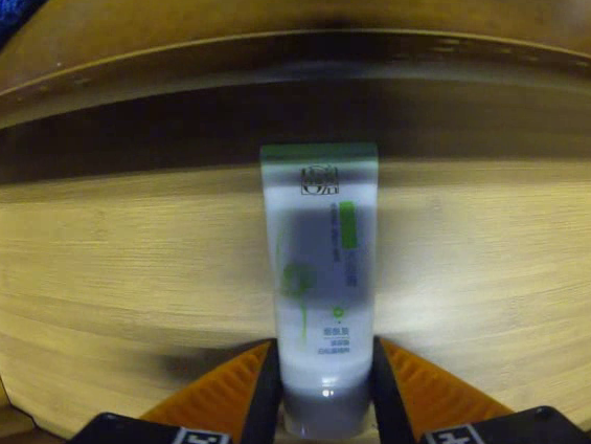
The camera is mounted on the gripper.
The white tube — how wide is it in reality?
30 mm
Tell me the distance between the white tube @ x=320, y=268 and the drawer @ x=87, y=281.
107 mm
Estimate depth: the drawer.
122 mm
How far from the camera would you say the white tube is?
103 mm
